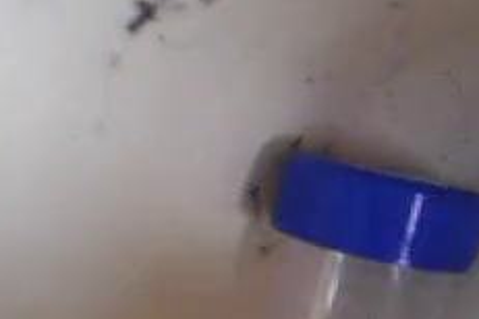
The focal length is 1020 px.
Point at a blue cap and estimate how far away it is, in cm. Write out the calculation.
Location: (390, 218)
Edges: (370, 257), (390, 174)
Apparent size = √((390 − 370)² + (257 − 174)²) = 85 px
True size ≈ 1.4 cm
Depth = focal length × true size ÷ apparent size = 1020 × 1.4 ÷ 85 = 16.8 cm
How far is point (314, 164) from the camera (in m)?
0.164
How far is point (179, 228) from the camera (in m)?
0.165
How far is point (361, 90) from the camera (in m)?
0.177
